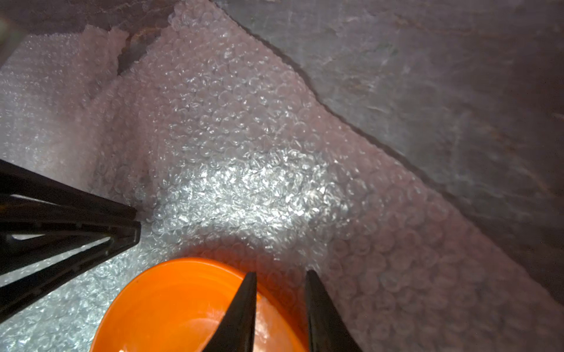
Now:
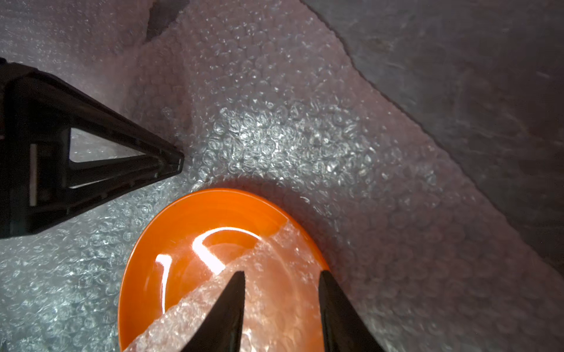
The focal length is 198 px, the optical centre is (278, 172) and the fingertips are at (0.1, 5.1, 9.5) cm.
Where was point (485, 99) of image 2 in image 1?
[489, 148]
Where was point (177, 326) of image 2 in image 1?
out of view
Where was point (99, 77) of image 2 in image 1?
[66, 135]
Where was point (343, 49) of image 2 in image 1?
[305, 86]
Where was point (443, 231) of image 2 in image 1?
[449, 294]
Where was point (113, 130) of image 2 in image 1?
[41, 223]
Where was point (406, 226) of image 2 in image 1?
[402, 289]
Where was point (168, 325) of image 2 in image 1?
out of view
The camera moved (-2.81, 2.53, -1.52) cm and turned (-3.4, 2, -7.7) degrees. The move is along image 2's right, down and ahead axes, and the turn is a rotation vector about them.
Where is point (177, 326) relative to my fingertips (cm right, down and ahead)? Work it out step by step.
Match in image 1: out of view, so can't triangulate
Depth ≈ 13.2 cm
Right of the camera ≈ -6.7 cm
Down from the camera ≈ 9.7 cm
From the fingertips = (right, down, depth) - fingertips = (-6.7, 9.7, 13.2) - (0.1, 5.1, 9.5) = (-6.8, 4.6, 3.7) cm
If I closed now, would that point be between the fingertips? no
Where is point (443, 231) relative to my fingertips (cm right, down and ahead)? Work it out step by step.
Match in image 1: (449, 294)
Lens distortion: small
Without the rotation = (449, 294) rotated by (3.4, -2, 7.7) degrees = (416, 295)
Shift in y = 295 - 231 = 64 px
Pixels from centre = 295 - 172 = 123 px
Depth = (focal length × move down - pixels from centre × move ahead) / shift = (198 × 2.53 - 123 × (-1.52)) / 64 = (500.94 - (-186.96)) / 64 = 687.9 / 64 = 10.7 cm
Right of the camera ≈ 8.9 cm
Down from the camera ≈ 3.0 cm
From the fingertips = (right, down, depth) - fingertips = (8.9, 3.0, 10.7) - (0.1, 5.1, 9.5) = (8.8, -2.1, 1.2) cm
If I closed now, would that point be between the fingertips? no
